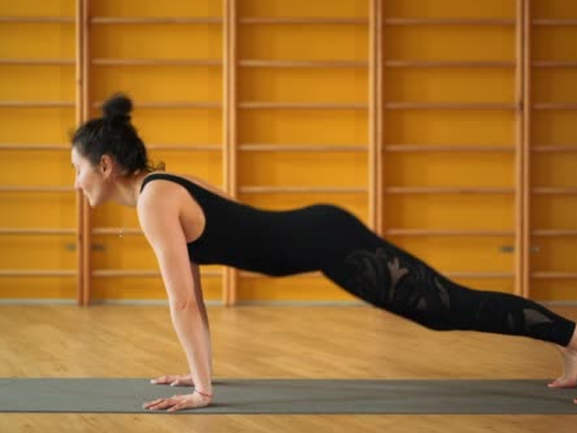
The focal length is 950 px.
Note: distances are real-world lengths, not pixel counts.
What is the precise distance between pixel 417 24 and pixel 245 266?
3971 mm

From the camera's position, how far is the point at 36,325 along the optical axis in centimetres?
495

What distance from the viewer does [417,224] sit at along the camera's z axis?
615cm

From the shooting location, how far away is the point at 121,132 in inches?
105

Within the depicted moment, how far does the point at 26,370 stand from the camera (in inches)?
135

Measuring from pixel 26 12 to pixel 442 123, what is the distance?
9.06ft

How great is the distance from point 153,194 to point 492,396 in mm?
1178

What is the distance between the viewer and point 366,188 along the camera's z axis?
6.02 m

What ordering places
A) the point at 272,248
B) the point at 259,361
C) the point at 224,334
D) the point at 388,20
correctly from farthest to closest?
the point at 388,20 → the point at 224,334 → the point at 259,361 → the point at 272,248

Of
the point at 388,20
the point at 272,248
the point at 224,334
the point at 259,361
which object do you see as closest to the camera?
the point at 272,248

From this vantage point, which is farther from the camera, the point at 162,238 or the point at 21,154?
the point at 21,154

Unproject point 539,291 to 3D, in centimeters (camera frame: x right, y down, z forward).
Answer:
(162, 48, 611)

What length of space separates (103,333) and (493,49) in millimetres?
3134

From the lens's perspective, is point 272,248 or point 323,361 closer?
point 272,248

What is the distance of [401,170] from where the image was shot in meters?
6.15

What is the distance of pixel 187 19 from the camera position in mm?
6042

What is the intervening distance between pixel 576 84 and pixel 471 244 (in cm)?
123

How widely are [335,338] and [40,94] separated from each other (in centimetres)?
284

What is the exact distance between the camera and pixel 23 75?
243 inches

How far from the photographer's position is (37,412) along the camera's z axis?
2.60 meters

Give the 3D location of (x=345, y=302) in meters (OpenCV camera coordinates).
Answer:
(0.36, 0.55, 6.13)

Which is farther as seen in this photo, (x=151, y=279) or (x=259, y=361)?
(x=151, y=279)

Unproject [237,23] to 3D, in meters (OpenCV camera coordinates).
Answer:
(-0.33, -1.23, 6.08)
